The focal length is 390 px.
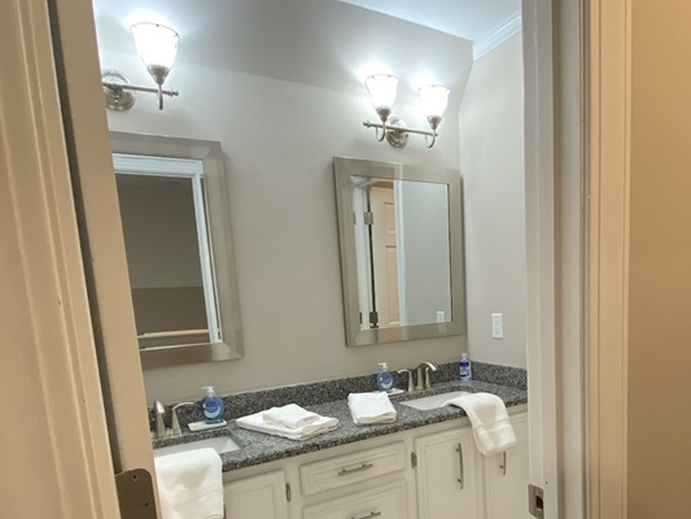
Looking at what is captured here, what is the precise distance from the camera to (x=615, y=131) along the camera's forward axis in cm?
63

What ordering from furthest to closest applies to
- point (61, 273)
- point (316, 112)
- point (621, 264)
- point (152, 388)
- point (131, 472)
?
point (316, 112), point (152, 388), point (621, 264), point (131, 472), point (61, 273)

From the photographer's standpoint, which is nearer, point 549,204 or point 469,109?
point 549,204

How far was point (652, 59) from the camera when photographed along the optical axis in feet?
2.25

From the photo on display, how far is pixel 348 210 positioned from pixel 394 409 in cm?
94

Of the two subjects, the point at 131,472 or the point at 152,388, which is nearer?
the point at 131,472

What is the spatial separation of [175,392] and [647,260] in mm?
1615

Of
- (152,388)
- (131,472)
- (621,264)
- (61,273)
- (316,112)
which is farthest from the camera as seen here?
(316,112)

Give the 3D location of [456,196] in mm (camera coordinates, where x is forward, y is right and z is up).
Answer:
(2265, 635, 359)

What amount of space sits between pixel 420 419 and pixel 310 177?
3.85ft

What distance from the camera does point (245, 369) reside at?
1729 mm

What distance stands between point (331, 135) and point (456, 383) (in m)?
1.46

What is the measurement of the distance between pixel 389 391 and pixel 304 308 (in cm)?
60

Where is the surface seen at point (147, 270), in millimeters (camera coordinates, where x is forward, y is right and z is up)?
(1572, -803, -44)

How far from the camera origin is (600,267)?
64cm

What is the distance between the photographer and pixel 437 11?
1.79 metres

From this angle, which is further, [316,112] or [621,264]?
[316,112]

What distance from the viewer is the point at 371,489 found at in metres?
1.51

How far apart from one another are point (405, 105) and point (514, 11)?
2.05ft

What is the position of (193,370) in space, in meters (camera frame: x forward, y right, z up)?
(1.64, -0.64, -0.47)

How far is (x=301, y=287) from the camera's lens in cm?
185

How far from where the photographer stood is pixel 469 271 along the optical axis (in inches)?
89.0

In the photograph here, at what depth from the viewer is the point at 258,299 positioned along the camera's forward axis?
176 centimetres
